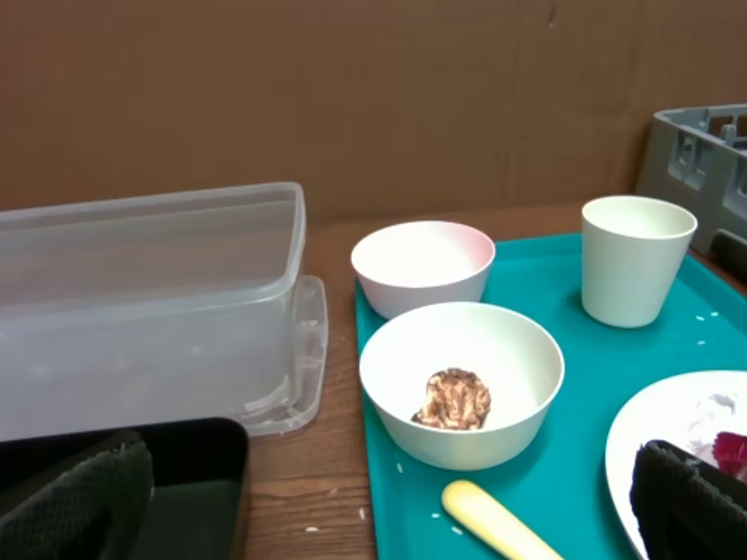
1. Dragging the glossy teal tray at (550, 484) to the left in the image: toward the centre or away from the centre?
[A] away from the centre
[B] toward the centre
[B]
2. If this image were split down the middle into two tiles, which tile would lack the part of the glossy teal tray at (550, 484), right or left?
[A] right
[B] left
[B]
